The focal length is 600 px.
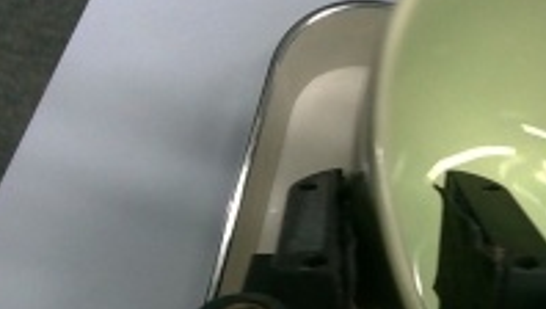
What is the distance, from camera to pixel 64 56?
147 millimetres

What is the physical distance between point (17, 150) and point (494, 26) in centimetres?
10.3

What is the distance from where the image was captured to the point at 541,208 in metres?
0.144

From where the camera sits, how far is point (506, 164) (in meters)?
0.144

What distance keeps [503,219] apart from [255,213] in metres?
0.062

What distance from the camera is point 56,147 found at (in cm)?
13.7

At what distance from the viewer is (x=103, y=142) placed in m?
0.140

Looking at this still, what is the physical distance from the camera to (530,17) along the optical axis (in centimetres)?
12.0

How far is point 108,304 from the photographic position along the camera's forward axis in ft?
0.409

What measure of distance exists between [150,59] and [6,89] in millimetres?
726

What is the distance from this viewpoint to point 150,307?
0.126 meters

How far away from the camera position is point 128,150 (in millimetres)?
140

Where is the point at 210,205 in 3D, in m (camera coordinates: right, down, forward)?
(-0.014, 0.012, 0.138)

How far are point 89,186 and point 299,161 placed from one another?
48mm

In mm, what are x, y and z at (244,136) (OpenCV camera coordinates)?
(-7, -4, 148)

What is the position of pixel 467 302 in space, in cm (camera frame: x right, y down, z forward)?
(2.7, 2.0, 7.8)
